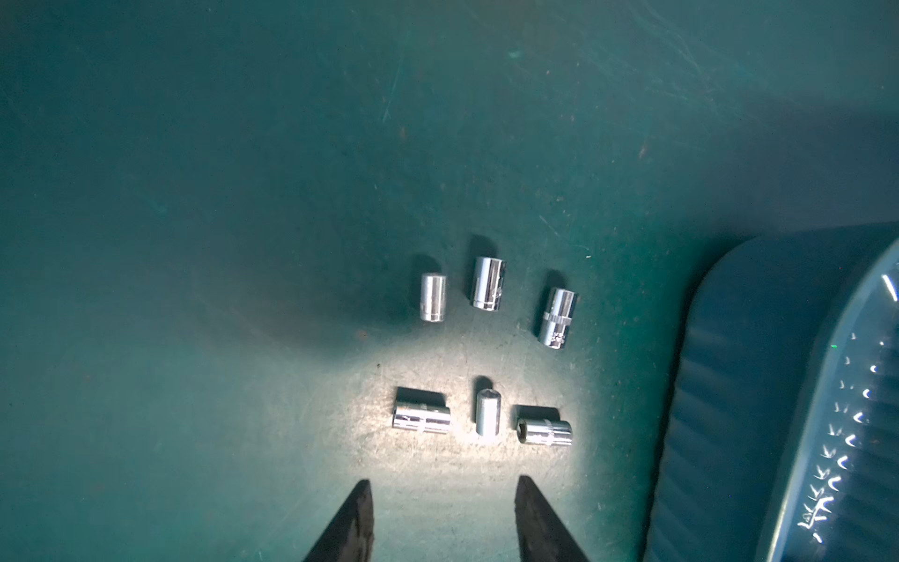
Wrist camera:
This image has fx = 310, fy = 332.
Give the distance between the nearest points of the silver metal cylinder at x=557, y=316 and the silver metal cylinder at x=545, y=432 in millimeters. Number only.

37

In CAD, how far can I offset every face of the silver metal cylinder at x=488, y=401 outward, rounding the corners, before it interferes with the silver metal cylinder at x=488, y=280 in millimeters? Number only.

38

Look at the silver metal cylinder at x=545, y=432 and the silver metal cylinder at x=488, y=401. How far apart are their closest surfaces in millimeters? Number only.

13

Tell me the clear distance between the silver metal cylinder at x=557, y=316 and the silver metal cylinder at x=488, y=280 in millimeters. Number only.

24

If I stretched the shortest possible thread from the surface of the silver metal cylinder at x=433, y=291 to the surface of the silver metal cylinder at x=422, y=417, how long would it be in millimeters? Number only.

36

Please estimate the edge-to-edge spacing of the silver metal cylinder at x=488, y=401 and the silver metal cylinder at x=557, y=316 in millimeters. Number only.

30

